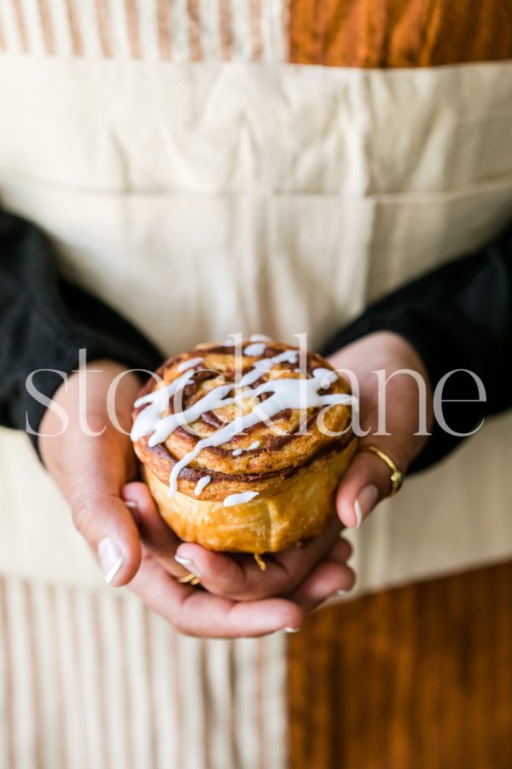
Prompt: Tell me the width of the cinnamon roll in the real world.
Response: 0.088 m.

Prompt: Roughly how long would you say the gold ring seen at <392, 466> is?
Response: 0.021 m.

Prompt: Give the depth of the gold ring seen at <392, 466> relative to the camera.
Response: 0.445 m.

